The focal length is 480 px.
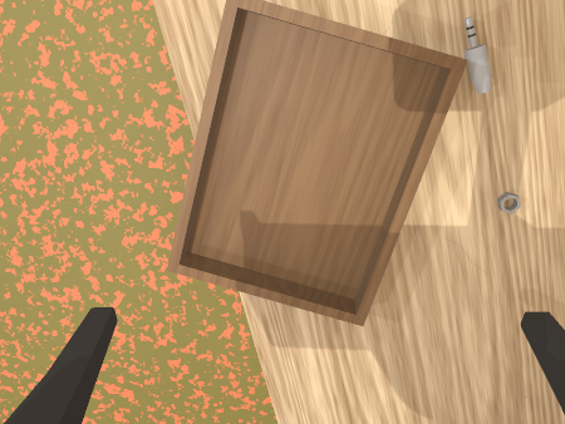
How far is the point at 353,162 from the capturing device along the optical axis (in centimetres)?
24.9

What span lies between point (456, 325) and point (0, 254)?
0.27 m

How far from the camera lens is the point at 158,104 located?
249 mm

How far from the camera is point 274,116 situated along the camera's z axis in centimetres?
24.3

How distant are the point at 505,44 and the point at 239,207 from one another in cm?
15.4

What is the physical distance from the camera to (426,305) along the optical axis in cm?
27.7

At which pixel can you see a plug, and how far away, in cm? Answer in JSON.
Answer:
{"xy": [477, 60], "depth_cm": 22.3}

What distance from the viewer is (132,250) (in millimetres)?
278

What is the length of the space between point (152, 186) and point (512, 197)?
19.1cm

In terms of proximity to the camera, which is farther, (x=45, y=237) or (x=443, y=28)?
(x=45, y=237)

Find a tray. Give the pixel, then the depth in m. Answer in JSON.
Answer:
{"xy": [308, 157], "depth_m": 0.249}

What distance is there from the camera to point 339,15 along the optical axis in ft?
0.75

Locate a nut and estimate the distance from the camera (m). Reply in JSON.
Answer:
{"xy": [512, 206], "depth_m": 0.252}

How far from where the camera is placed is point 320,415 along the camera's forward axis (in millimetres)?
308

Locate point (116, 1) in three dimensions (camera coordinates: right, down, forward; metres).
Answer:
(-0.082, -0.104, 0.233)

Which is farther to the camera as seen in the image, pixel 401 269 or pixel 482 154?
pixel 401 269

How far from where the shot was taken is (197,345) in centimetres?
29.7

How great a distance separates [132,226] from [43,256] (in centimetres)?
6.0

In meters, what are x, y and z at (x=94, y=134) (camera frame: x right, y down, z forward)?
(-0.101, -0.042, 0.256)
